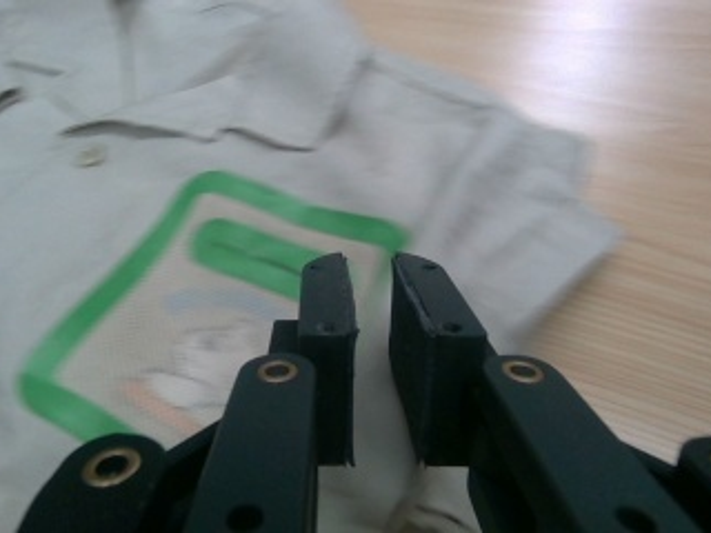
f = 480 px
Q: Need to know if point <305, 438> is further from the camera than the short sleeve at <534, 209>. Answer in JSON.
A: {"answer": false}
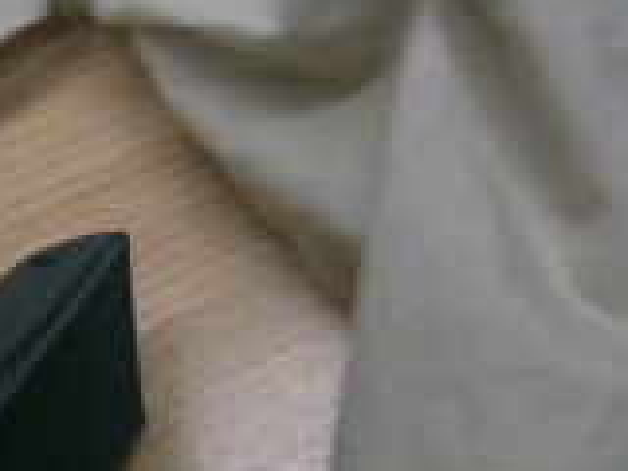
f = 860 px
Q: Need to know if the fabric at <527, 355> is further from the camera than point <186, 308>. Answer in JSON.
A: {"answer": false}
